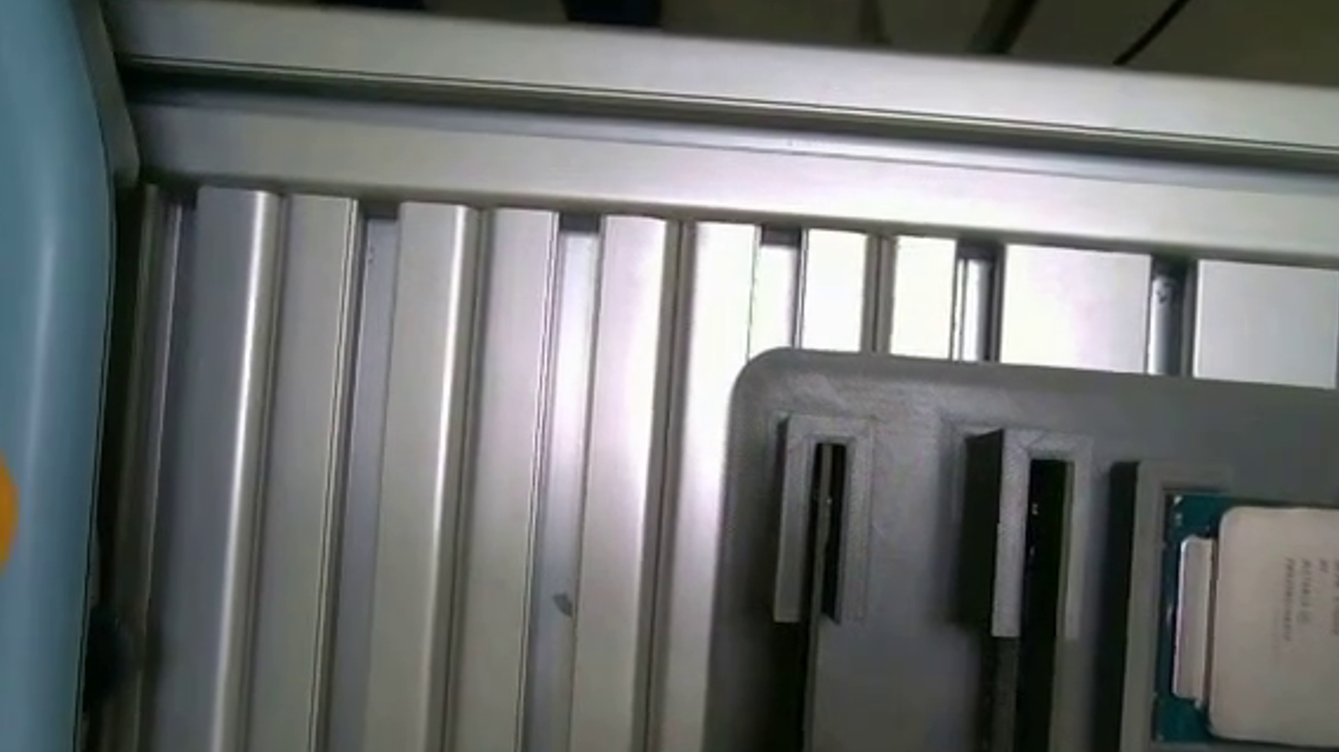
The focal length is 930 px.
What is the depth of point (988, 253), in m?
0.188
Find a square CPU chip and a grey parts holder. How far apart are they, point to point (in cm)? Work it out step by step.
Square CPU chip: pixel (1304, 614), depth ≈ 16.4 cm
Grey parts holder: pixel (1010, 484), depth ≈ 15.5 cm
Difference in the image plane ≈ 6.0 cm
Depth difference = 16.4 - 15.5 = 0.9 cm
Total distance = √(difference in the image plane² + depth difference²) = √(6.0² + 0.9²) = 6.1 cm
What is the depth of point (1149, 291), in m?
0.186
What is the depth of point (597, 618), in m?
0.185
